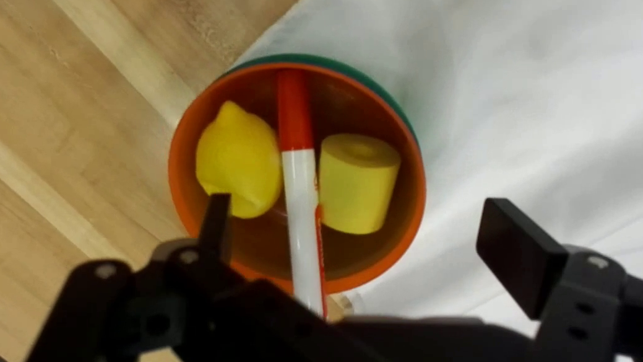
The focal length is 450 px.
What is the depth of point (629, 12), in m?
0.21
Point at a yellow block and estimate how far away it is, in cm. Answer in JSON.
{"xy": [358, 161], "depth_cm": 20.7}
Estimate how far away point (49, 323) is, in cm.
8.9
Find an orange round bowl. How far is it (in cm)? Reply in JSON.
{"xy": [350, 110], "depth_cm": 23.1}
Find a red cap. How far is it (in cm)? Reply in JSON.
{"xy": [295, 131], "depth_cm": 21.2}
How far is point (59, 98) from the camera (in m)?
0.28
